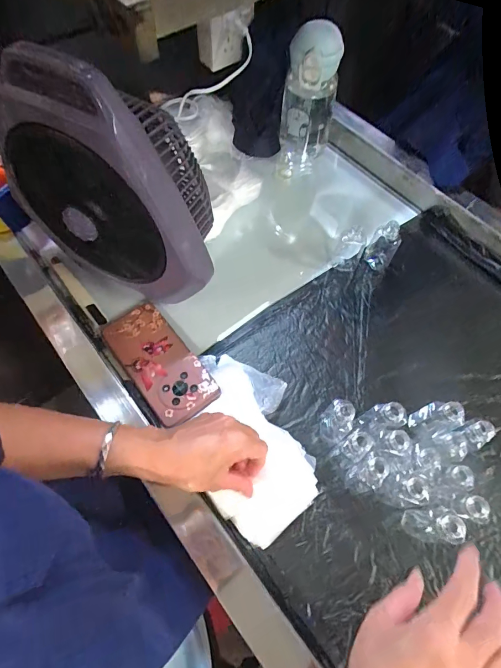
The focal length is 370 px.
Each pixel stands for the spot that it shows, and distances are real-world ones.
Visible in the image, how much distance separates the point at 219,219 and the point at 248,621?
1.648ft

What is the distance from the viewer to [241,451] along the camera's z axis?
353 mm

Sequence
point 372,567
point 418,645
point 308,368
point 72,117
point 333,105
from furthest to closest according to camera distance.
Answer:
point 333,105
point 308,368
point 372,567
point 72,117
point 418,645

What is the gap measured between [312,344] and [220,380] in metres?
0.13

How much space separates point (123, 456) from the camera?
326mm

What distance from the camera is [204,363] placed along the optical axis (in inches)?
18.44

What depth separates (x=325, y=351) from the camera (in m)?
0.49

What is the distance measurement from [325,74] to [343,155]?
16.8 centimetres

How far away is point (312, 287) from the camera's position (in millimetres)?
533

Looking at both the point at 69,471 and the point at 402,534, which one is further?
the point at 402,534

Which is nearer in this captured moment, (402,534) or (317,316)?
(402,534)

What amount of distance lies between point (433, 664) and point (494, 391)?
13.01 inches

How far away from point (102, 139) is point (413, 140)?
498 mm

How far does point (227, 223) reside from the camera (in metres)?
0.57

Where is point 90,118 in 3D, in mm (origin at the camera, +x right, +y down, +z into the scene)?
(-130, -175, 302)

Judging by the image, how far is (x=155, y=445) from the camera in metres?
0.34

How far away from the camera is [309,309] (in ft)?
1.70

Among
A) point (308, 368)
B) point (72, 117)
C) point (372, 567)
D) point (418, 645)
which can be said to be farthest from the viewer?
point (308, 368)

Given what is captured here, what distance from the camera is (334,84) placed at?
0.54m

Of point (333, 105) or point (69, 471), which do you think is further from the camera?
point (333, 105)

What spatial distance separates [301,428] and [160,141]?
0.35 m

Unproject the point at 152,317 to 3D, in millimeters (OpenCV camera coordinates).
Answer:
(-128, -21, 488)

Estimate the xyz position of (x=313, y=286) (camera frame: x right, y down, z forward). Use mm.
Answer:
(91, -69, 534)
